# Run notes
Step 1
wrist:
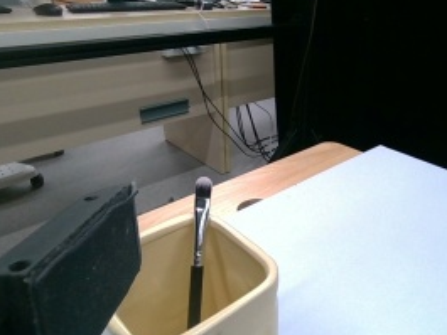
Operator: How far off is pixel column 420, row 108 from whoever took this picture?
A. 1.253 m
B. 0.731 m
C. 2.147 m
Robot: A
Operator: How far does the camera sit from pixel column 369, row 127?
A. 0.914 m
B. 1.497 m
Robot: B
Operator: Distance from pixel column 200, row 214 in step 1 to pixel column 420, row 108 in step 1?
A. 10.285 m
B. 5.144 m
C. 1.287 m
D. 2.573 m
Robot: C
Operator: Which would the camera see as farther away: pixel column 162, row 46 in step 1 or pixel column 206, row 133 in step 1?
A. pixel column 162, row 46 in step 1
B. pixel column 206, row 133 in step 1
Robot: B
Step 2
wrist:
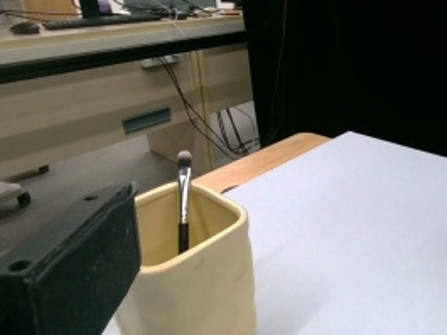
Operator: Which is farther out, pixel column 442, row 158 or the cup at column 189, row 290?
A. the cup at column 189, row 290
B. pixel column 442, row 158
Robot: B
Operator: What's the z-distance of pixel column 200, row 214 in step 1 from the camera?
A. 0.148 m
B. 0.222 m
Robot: B
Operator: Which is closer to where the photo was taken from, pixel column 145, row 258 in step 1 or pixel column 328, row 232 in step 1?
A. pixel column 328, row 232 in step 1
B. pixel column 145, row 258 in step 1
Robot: B
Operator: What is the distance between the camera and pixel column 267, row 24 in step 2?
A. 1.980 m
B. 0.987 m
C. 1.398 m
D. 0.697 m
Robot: C
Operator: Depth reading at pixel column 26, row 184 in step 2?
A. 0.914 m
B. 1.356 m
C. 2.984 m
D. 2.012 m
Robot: D
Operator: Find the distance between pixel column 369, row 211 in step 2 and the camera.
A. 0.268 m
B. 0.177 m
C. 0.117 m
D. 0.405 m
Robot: D
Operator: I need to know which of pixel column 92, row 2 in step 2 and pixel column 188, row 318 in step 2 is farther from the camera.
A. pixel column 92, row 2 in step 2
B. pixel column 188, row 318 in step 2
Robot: A
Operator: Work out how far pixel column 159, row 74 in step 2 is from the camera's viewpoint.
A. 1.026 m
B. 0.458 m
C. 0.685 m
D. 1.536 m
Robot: D
